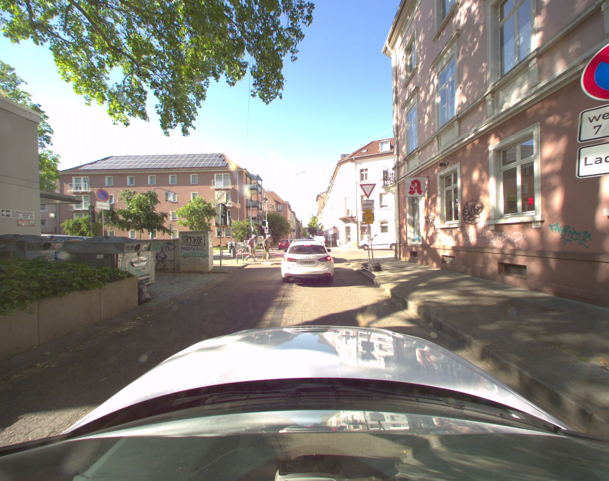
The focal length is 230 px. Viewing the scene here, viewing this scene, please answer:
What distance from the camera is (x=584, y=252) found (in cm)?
411

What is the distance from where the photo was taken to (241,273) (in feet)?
35.0

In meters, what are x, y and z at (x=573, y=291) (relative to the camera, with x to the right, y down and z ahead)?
(4.97, 0.97, 4.28)

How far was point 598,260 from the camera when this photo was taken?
12.9ft

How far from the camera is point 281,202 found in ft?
235

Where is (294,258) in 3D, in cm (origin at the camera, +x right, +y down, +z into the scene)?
(-46, 62, 735)

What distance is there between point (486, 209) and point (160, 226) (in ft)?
62.3

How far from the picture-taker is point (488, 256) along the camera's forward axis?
6317 mm

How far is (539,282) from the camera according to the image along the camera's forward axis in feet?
16.1

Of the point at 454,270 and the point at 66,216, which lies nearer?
the point at 454,270

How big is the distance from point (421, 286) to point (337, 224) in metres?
33.0

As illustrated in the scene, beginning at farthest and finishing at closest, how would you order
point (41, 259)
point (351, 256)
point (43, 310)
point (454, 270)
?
point (351, 256), point (454, 270), point (41, 259), point (43, 310)

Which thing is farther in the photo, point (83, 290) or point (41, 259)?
point (41, 259)

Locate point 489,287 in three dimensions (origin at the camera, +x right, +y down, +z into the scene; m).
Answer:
(4.36, 1.14, 5.49)

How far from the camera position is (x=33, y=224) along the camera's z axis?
1031cm

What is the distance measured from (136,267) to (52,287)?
2.62m

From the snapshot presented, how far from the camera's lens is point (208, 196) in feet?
116

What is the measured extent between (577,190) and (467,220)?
9.67ft

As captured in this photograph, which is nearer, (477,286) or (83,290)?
(83,290)

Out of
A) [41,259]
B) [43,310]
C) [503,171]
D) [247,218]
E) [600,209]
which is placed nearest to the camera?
[43,310]

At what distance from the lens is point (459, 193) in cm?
753

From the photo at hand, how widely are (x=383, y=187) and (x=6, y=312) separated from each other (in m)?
14.1

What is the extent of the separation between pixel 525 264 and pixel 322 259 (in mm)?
5045
